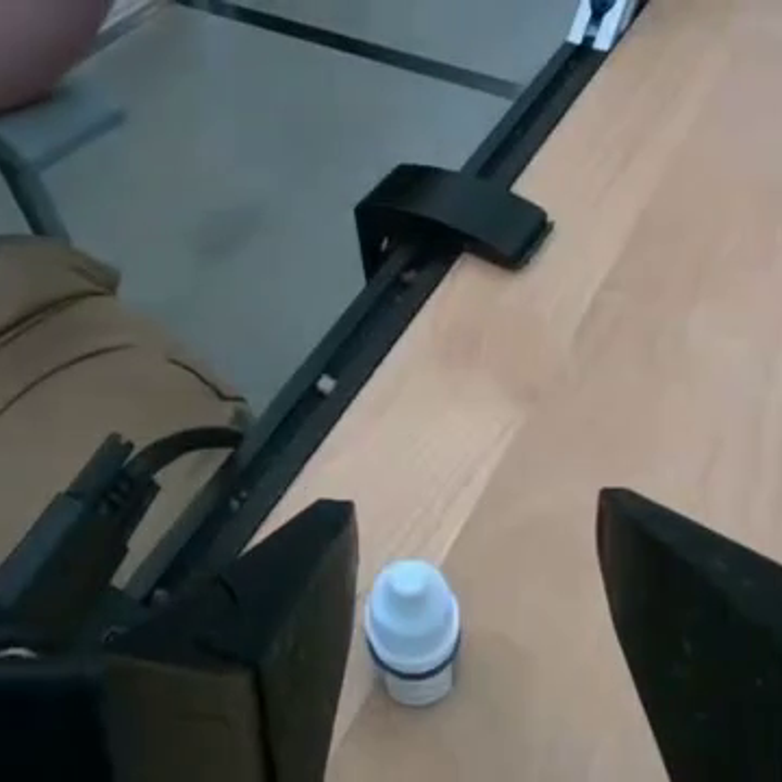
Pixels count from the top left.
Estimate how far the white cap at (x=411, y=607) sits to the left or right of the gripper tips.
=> 1.0 centimetres left
